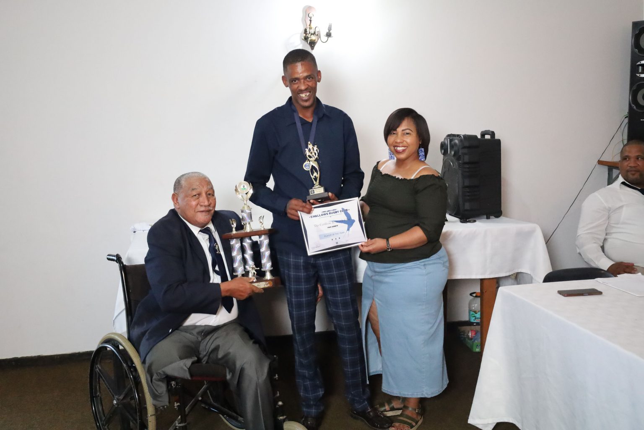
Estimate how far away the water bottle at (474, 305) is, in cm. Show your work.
Edges: (474, 291), (474, 323)
True span ≈ 22.9 cm
Apparent span = 323 − 291 = 32 px
Focal length ≈ 490 px
Distance from the camera = focal length × true span / apparent span = 490 × 22.9 / 32 = 350.7 cm
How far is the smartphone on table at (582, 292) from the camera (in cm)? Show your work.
Edges: (558, 293), (601, 291)
True span ≈ 15.1 cm
Apparent span = √((601 − 558)² + (293 − 291)²) = 43 px
Distance from the camera = focal length × true span / apparent span = 490 × 15.1 / 43 = 172.1 cm
